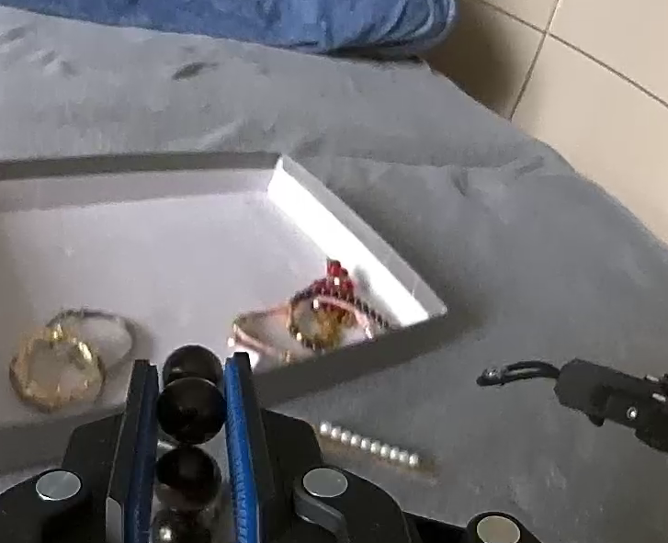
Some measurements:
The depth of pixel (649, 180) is 1.284 meters.
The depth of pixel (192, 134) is 0.511 meters.
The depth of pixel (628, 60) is 1.283 meters.
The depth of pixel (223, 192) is 0.420 meters.
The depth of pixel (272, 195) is 0.445 meters.
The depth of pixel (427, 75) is 1.104 meters.
